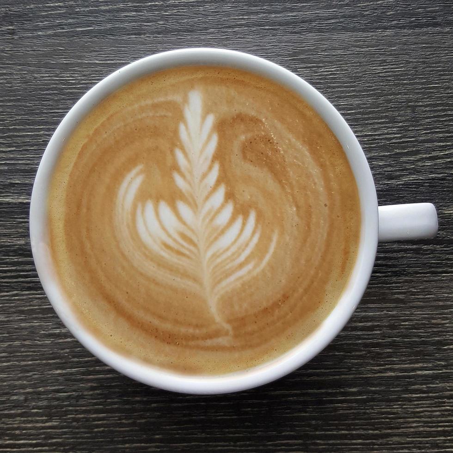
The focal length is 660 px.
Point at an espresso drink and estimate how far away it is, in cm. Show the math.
Pixel: (203, 221)
Endpoints: (51, 232), (358, 207)
Apparent size = √((358 - 51)² + (232 - 207)²) = 308 px
Real size ≈ 9.3 cm
Depth = focal length × real size / apparent size = 660 × 9.3 / 308 = 19.9 cm
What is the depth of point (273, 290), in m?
0.199
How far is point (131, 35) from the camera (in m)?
0.229
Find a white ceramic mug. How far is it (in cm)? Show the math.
Pixel: (363, 267)
Endpoints: (30, 215), (435, 234)
Apparent size = √((435 - 30)² + (234 - 215)²) = 405 px
Real size ≈ 12.2 cm
Depth = focal length × real size / apparent size = 660 × 12.2 / 405 = 19.9 cm
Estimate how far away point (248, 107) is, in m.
0.199
